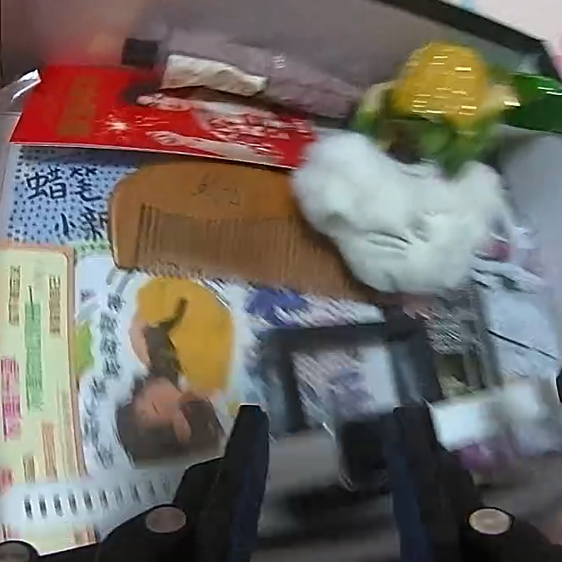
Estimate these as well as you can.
Operator: If the wooden comb were moved halfway toward the fluffy white plush, would it then be left of the fluffy white plush in the camera's view?
[A] no
[B] yes
Robot: [B]
Operator: If the robot clears objects from right to left in the image, which does it pick first, the wooden comb or the fluffy white plush?
[A] the fluffy white plush
[B] the wooden comb
Robot: [A]
